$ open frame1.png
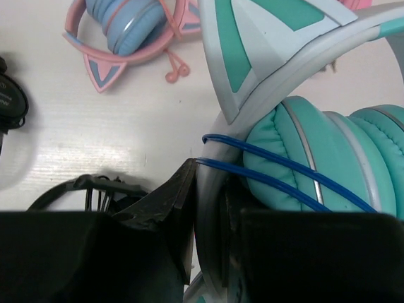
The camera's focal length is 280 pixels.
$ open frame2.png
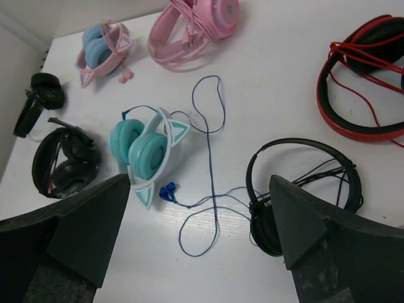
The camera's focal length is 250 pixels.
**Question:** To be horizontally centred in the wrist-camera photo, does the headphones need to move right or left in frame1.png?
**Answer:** left

